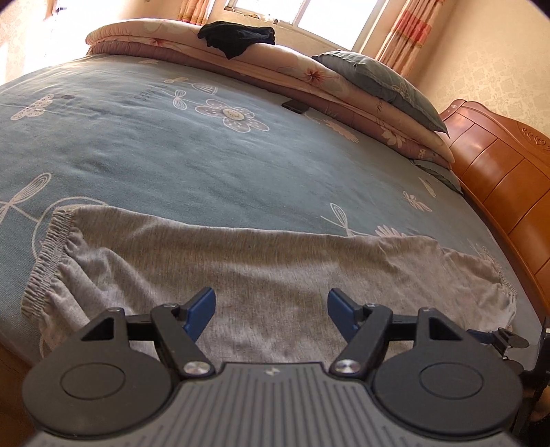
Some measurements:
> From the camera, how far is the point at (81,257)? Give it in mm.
154 millimeters
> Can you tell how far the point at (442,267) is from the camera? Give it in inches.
16.4 inches
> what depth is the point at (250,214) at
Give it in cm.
31.3 centimeters
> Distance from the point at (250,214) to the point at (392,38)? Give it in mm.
2591 millimeters
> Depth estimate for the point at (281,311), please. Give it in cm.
22.7 centimeters
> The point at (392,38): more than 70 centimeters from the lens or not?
yes
